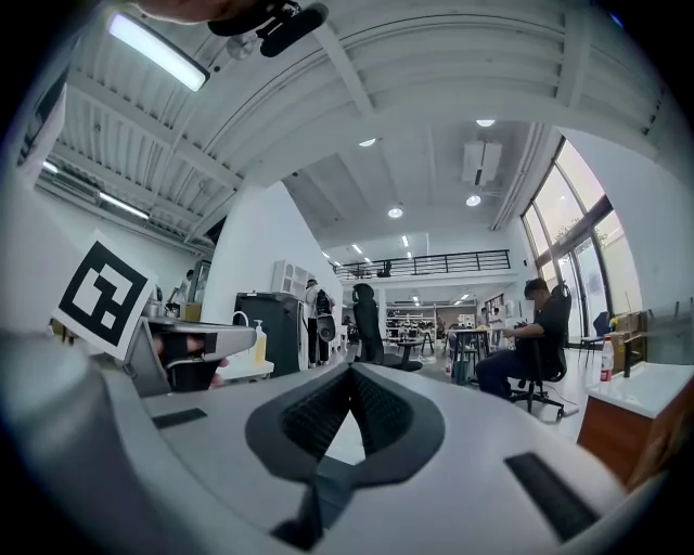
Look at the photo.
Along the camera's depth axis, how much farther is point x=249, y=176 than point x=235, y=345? ~1.52m
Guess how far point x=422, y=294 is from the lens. ~6.60m
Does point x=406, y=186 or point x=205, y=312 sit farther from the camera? Point x=406, y=186
